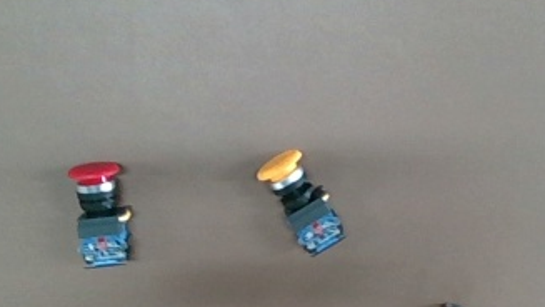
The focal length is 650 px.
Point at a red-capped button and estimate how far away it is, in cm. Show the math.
Pixel: (90, 174)
Opposite edges: (71, 178), (120, 168)
Size in pixels = sqrt((120 - 71)^2 + (178 - 168)^2) = 50 px
Real size ≈ 3.6 cm
Distance from the camera = focal length * real size / size in pixels = 650 * 3.6 / 50 = 46.8 cm
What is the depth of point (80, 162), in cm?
50.7
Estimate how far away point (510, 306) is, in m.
0.568
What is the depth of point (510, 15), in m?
0.507
